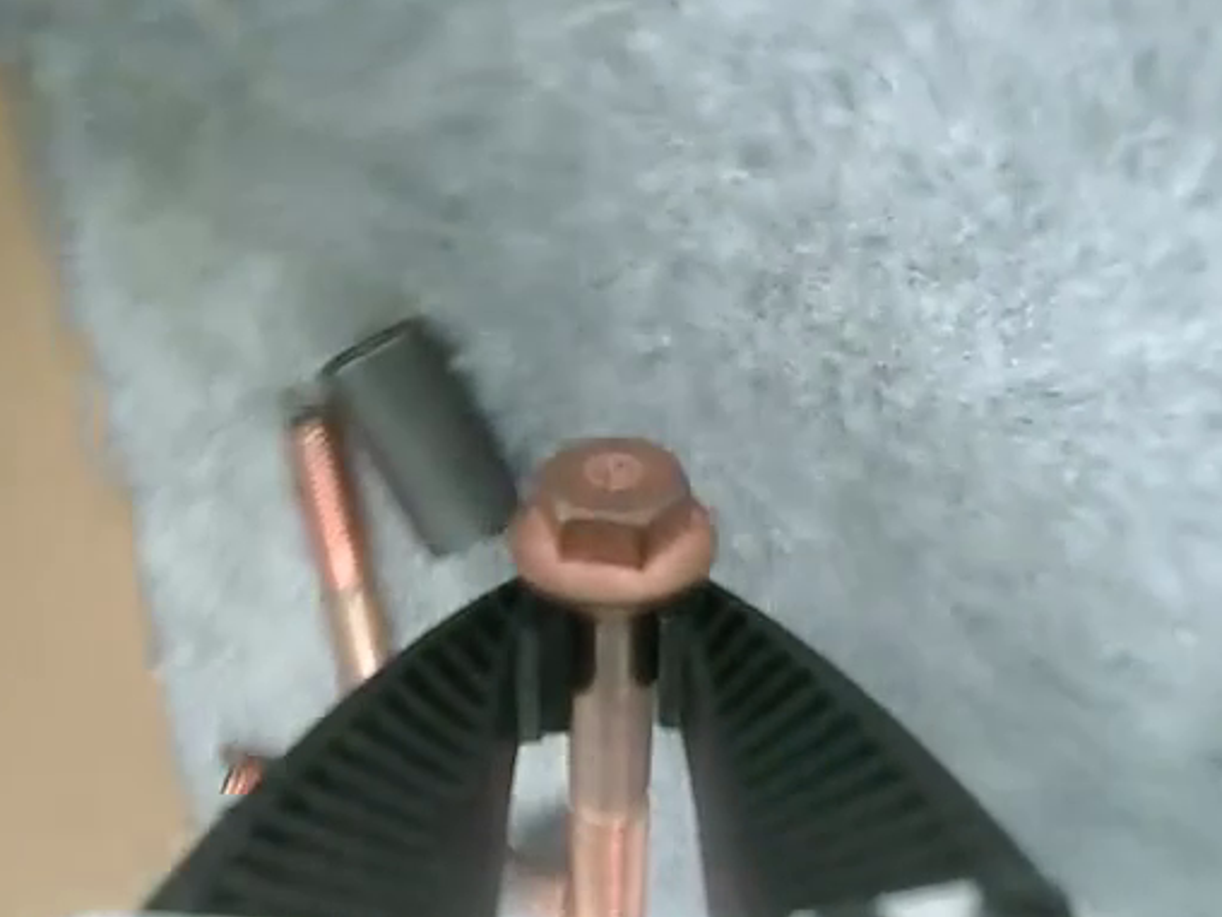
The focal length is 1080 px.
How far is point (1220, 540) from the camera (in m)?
0.172
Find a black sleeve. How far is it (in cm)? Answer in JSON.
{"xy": [419, 436], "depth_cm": 16.0}
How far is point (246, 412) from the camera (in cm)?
17.8
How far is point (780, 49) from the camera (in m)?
0.152
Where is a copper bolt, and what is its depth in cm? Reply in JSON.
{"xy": [609, 533], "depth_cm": 11.7}
